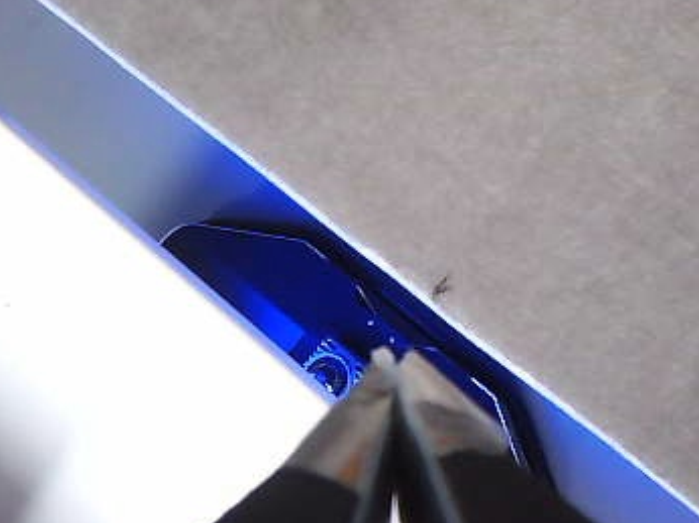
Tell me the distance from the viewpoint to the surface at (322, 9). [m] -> 0.358 metres
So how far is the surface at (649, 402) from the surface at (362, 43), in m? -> 0.172 metres
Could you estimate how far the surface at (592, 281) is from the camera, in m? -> 0.324 metres
